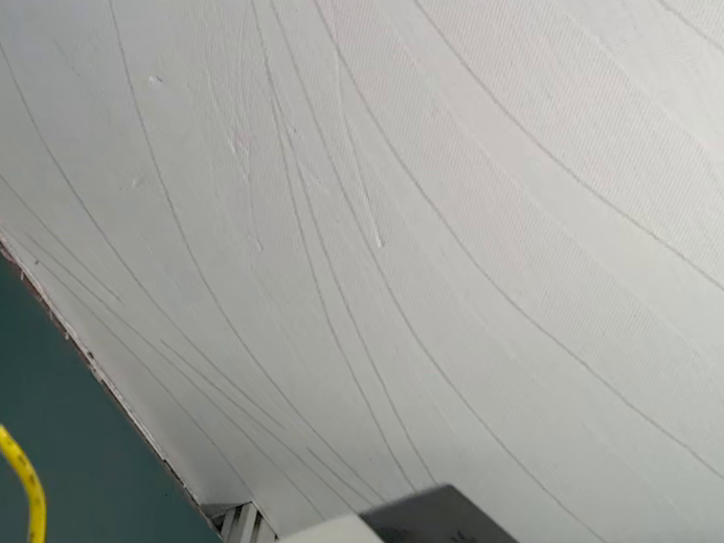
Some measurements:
Question: Tell me how far into the scene the surface at [559, 485] sits, measured from the camera. In centimeters, please. Number only.
Answer: 60.8

Question: Can you tell me which is farther away, the surface at [267, 458] or the surface at [491, 172]?
Answer: surface at [267, 458]

Question: The surface at [228, 8] closer than 30 centimetres to the lens?
Answer: no

Question: I want to know how far the surface at [510, 324] is from the camera. In centimeters, please. Number only.
Answer: 55.1

Question: Measure the straight-line distance from the surface at [228, 8] to the surface at [491, 172]. In centimeters, please. Number only.
Answer: 20.3

